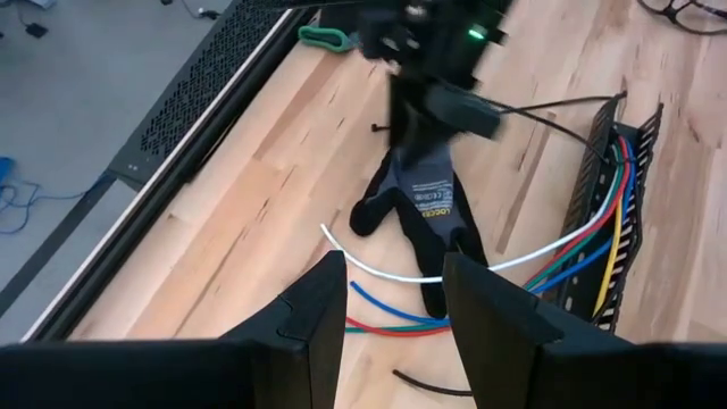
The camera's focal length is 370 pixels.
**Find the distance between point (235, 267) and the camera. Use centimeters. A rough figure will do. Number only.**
39

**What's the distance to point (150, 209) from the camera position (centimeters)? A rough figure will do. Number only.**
41

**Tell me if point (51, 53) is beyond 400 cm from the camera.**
no

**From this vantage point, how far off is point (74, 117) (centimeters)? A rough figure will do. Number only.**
156

